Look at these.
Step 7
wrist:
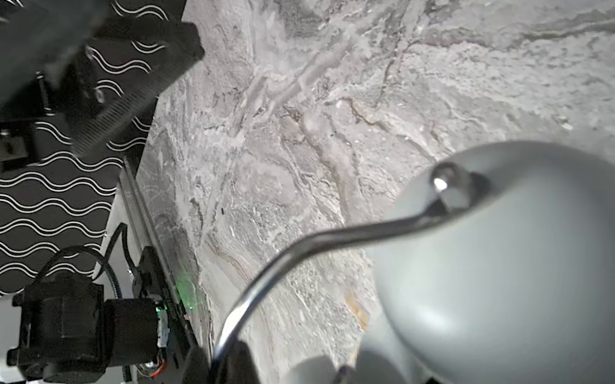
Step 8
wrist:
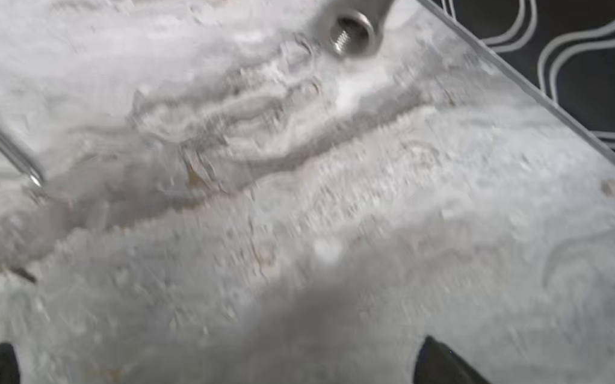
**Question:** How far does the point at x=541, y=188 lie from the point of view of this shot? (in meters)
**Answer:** 0.202 meters

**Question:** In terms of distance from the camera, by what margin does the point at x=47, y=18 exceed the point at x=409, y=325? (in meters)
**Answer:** 0.041 meters

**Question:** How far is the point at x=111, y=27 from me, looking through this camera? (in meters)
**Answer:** 0.211 meters

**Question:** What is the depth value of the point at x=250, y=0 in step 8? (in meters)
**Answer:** 0.233 meters

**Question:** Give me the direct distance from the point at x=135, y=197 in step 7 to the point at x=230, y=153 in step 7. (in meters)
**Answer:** 0.276 meters

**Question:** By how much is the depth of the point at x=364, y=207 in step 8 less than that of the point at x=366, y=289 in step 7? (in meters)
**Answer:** 0.073 meters

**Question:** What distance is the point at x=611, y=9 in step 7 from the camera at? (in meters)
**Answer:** 0.178 meters

